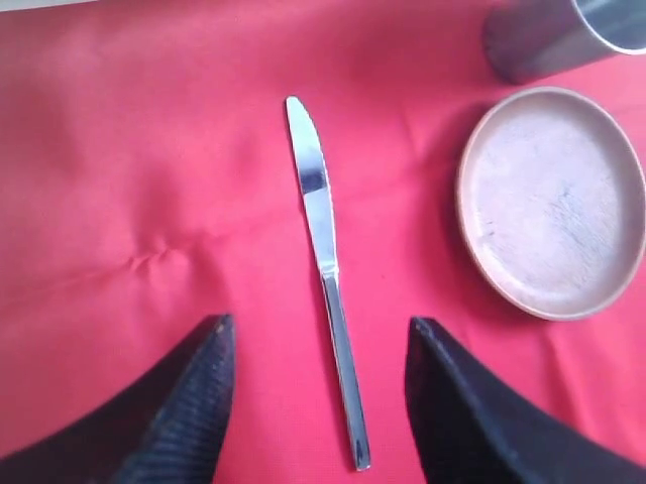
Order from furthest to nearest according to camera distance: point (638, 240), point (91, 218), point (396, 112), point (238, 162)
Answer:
point (638, 240)
point (396, 112)
point (238, 162)
point (91, 218)

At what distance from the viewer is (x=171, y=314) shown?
251 mm

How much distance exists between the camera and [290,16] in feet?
0.95

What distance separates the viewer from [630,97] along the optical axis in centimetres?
36.7

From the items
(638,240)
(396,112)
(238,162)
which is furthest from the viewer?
(638,240)

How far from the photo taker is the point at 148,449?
0.07m

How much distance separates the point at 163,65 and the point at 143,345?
144 millimetres

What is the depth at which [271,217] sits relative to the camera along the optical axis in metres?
0.27

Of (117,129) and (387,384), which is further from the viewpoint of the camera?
(387,384)

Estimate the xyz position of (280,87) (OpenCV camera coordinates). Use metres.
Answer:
(-0.023, -0.075, 0.282)

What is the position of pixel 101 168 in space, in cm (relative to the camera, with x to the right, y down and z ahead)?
(-10.9, -2.5, 24.8)

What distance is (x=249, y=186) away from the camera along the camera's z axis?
10.67 inches

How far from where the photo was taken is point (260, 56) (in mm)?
280

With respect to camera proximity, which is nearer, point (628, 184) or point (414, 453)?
point (414, 453)

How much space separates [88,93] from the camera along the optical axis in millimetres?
250

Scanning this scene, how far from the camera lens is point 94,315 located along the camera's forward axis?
0.788 feet

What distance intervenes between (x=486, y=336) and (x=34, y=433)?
0.25 metres

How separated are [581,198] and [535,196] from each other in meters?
0.04

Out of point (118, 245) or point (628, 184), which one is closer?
point (118, 245)

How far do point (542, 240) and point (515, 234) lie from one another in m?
0.02

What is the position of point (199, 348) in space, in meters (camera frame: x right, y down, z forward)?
(-0.023, 0.025, 0.096)

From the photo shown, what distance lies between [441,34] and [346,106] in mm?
84
